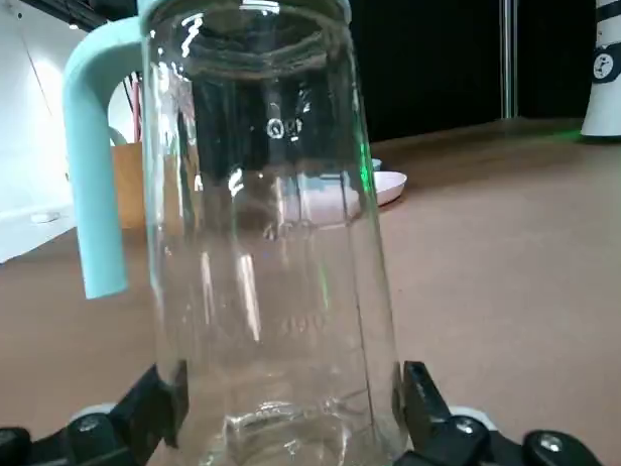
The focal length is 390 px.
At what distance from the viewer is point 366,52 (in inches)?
46.48

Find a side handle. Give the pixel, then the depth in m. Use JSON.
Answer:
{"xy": [91, 163], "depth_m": 0.157}

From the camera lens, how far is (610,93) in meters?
0.621

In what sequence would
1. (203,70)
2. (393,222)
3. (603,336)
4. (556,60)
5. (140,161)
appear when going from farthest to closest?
1. (556,60)
2. (140,161)
3. (393,222)
4. (603,336)
5. (203,70)

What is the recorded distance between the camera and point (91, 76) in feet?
0.518

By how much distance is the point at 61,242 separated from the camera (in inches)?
24.80

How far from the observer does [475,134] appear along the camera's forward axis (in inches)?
41.01

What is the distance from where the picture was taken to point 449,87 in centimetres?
124.4

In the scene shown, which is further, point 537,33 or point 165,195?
point 537,33

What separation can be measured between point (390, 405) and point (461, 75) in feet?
4.293

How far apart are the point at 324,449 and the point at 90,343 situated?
0.221 meters

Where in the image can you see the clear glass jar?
(267, 245)

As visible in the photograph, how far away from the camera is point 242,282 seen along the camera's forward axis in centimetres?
13.2

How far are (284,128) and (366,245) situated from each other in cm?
5.2

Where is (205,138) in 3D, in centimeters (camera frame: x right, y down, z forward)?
(-3.5, -3.1, 12.9)

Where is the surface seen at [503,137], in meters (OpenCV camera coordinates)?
(0.443, -0.219, 0.893)

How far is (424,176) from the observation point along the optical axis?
2.098 feet

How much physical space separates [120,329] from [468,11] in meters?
1.309

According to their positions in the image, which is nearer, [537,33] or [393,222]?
[393,222]
